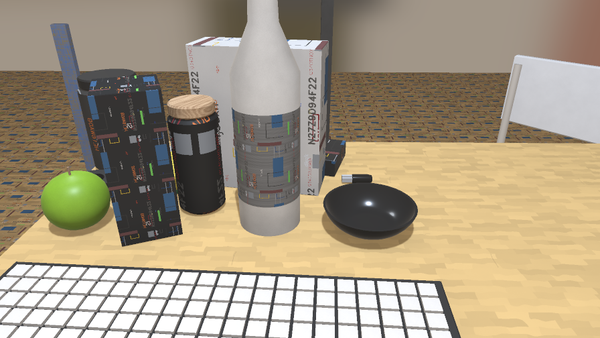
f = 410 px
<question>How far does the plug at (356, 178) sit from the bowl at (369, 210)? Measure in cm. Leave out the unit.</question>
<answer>8.0</answer>
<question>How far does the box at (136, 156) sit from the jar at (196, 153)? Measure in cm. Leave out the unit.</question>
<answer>7.4</answer>
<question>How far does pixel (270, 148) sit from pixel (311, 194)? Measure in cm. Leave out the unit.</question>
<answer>15.5</answer>
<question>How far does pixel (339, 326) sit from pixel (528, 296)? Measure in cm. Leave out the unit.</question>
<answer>19.8</answer>
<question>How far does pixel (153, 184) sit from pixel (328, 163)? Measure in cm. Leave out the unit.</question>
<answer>26.6</answer>
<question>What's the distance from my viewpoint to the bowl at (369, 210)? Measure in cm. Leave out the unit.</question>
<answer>53.3</answer>
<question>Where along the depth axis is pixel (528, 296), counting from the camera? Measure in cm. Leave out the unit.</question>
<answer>40.1</answer>
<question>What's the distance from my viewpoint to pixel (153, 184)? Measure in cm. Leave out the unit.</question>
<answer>45.3</answer>
